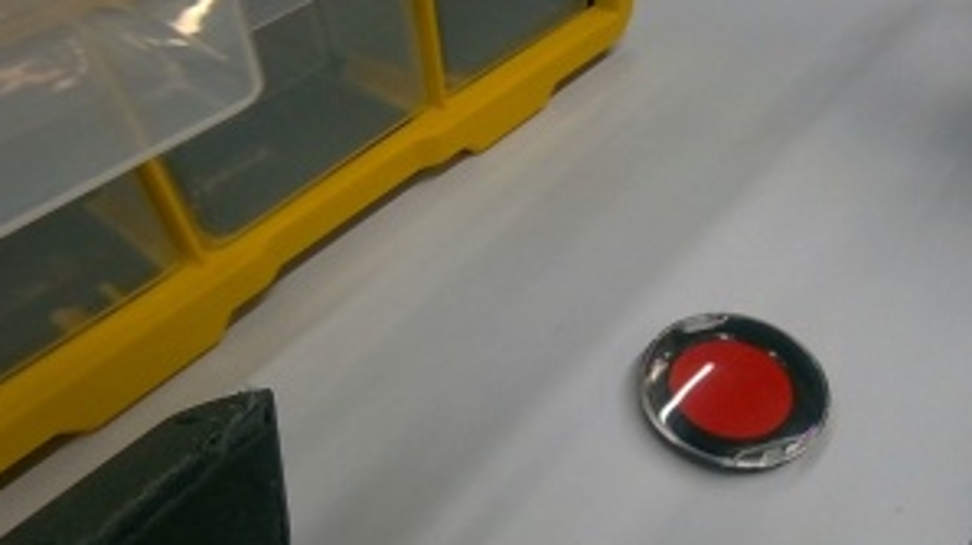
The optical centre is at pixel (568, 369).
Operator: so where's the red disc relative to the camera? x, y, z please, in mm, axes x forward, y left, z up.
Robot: (234, -53, -4)
